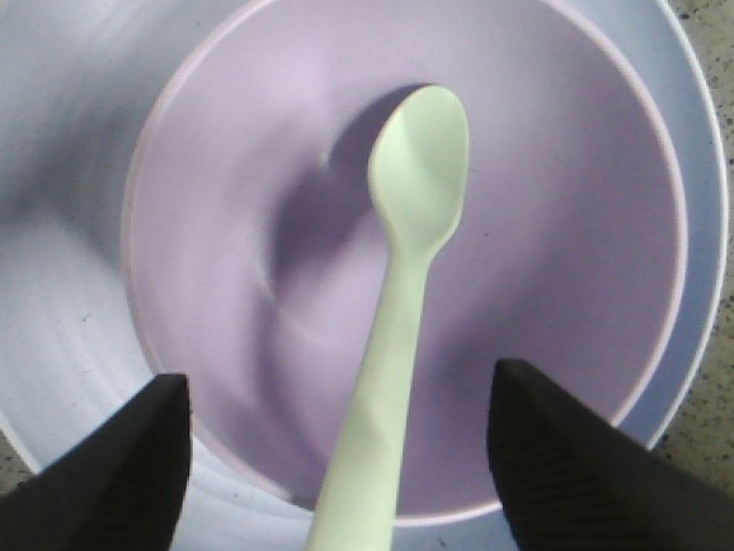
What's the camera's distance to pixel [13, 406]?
It's 6.8in away.
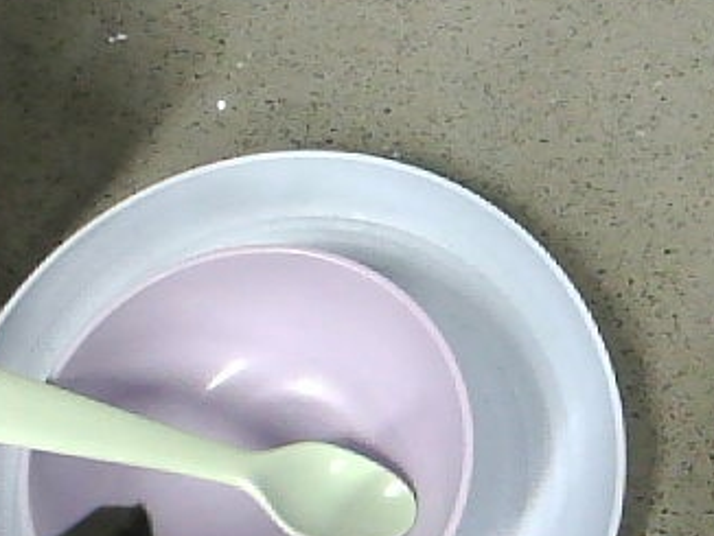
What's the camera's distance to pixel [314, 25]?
It's 18.8in away.
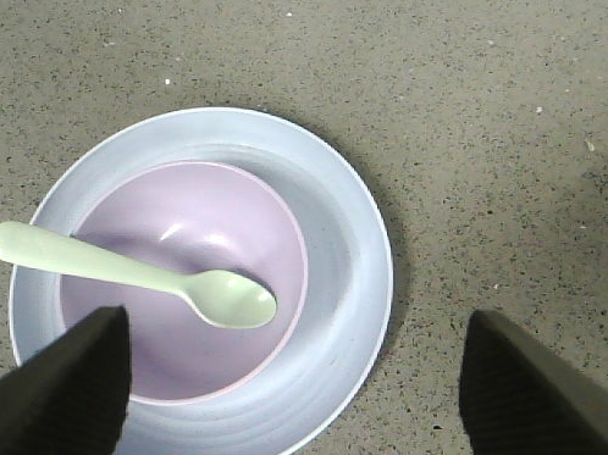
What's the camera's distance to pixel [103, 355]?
It's 4.0in away.
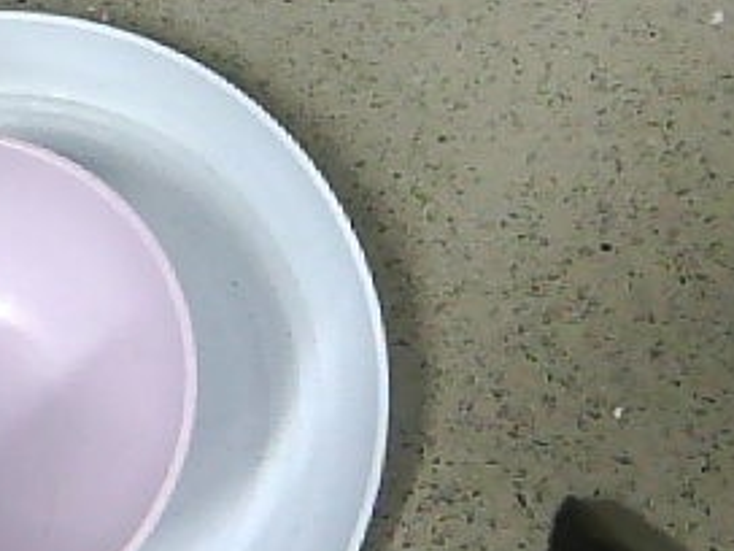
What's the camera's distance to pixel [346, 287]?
It's 14.3in away.
